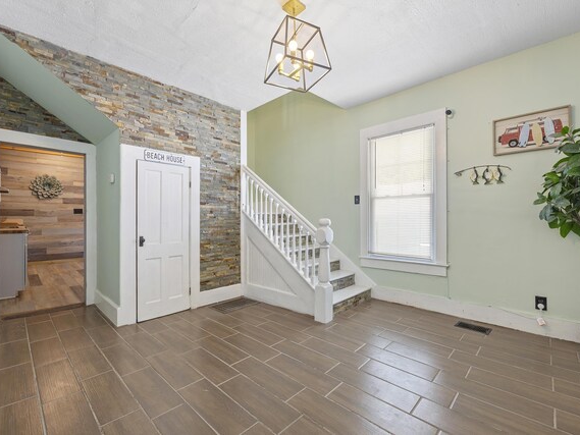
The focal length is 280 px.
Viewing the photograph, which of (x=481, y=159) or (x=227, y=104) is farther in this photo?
(x=227, y=104)

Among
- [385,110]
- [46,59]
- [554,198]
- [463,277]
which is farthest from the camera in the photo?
[385,110]

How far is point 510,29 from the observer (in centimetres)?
258

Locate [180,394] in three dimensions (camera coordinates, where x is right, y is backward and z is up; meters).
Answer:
(-0.75, -1.96, -1.22)

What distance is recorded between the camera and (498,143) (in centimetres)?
304

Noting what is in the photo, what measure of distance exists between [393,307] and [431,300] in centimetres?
48

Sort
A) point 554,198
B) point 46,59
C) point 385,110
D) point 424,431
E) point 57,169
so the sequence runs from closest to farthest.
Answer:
point 424,431, point 554,198, point 46,59, point 385,110, point 57,169

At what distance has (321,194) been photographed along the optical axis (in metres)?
4.74

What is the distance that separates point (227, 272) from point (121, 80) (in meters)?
2.71

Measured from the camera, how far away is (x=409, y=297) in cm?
374

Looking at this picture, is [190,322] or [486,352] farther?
[190,322]

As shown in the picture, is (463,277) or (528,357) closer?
(528,357)

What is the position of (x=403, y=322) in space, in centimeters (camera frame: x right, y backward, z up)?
(130, -321, -121)

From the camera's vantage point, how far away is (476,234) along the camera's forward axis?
3211 millimetres

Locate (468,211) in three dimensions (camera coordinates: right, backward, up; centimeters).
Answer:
(210, -326, 7)

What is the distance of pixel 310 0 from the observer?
2209mm

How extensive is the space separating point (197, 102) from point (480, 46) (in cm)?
336

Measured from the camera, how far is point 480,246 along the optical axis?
3.19 metres

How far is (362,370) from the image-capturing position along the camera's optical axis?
2.22 metres

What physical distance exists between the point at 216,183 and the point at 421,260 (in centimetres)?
298

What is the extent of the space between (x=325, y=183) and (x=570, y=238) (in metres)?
3.02

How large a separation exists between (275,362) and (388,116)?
3.39 metres

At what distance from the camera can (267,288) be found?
13.0 feet
